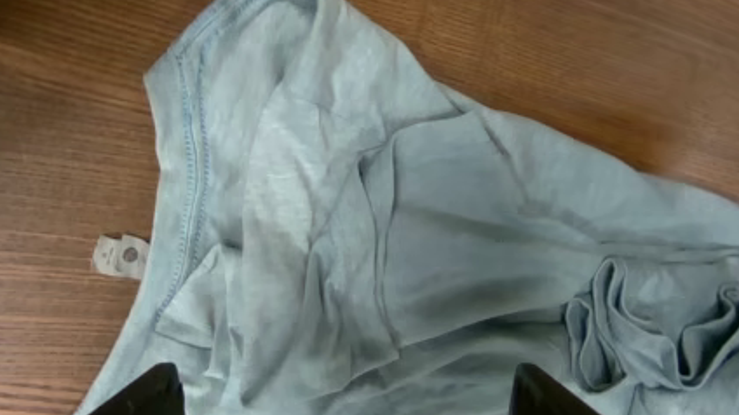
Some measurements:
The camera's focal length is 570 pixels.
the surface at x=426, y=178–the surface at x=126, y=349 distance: 6.2 inches.
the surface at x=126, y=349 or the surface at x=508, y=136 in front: The surface at x=126, y=349.
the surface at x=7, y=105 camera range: 8.3 inches.
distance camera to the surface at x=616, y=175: 12.3 inches.
